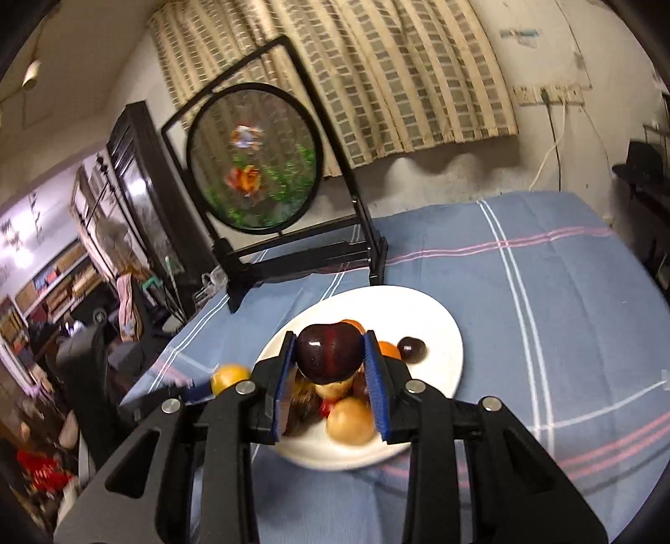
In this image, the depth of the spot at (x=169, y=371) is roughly 41.2cm.
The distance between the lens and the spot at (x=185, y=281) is 157.3cm.
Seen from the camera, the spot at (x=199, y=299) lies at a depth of 136.2cm.
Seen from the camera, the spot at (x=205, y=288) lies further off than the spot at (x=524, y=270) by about 110.9cm.
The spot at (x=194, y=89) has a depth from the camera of 92.0cm.
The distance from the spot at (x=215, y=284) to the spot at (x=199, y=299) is 30.3cm.
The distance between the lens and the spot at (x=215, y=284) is 116.4cm.
